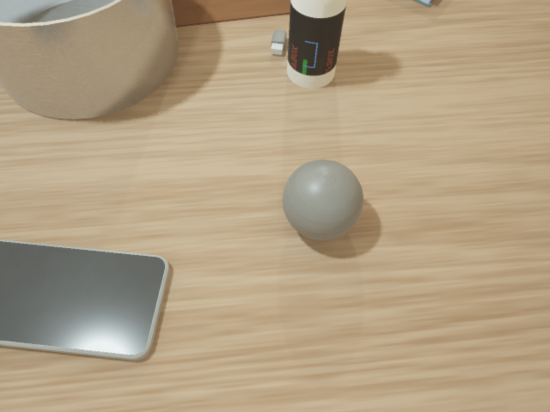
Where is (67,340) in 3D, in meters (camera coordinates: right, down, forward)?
(-0.131, 0.085, 0.287)

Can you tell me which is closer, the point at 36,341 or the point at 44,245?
the point at 36,341

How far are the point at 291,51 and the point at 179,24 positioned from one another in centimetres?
13.4

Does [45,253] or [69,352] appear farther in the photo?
[45,253]

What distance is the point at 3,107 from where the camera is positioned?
39.6 centimetres

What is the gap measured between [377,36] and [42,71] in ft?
1.00

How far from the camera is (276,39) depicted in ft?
1.41

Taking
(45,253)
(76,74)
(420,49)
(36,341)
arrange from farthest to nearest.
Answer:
(420,49) → (76,74) → (45,253) → (36,341)

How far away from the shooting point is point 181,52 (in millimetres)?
436

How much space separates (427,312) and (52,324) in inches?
9.70

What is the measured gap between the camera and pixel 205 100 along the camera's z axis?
0.41 meters

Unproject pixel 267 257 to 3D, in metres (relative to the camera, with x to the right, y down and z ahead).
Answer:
(-0.005, 0.037, 0.328)

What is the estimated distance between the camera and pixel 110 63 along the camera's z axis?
352mm

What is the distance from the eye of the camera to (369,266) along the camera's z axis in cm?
32.6

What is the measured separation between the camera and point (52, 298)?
11.86 inches

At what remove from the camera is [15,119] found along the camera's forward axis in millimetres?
390

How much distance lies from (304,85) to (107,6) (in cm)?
17.4
